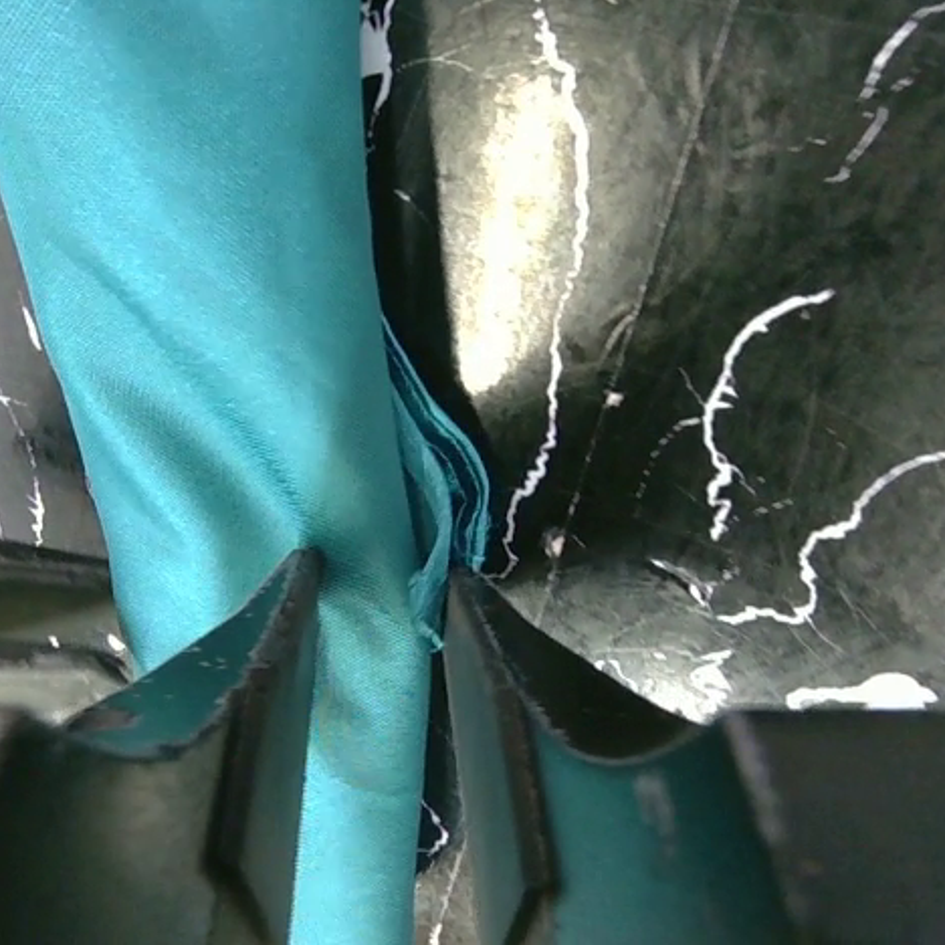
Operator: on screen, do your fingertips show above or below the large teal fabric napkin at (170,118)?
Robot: Below.
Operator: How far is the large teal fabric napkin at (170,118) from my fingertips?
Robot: About 84 mm.
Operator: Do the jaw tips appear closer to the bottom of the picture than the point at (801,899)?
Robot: No.
